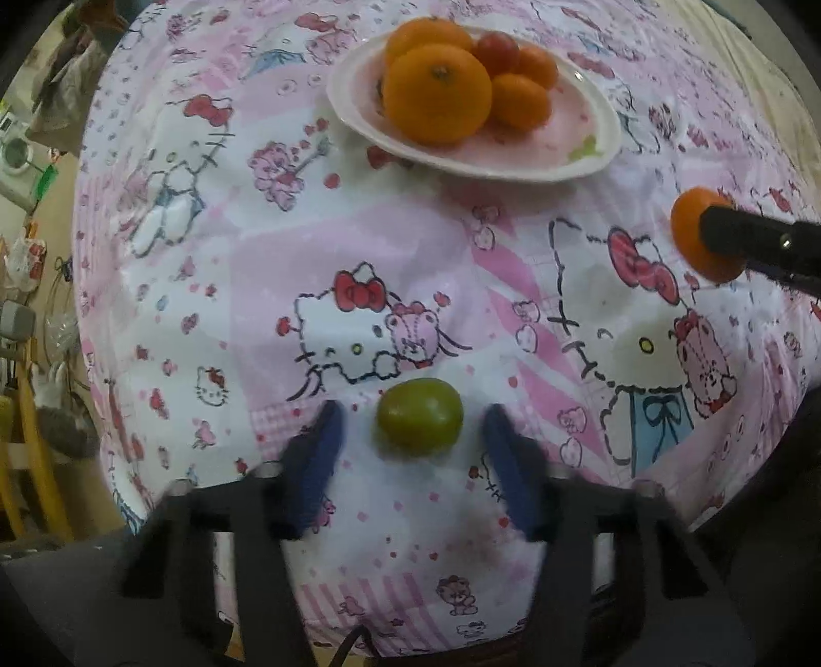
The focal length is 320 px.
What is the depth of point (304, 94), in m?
0.160
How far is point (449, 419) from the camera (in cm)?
10.7
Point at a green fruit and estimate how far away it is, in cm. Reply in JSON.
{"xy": [420, 415], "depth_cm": 10.7}
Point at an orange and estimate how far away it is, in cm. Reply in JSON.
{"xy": [437, 96], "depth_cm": 12.4}
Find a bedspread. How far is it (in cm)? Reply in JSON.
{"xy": [263, 265], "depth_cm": 13.5}
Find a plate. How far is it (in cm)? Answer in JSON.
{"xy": [580, 140], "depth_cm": 16.1}
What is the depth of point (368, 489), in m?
0.114
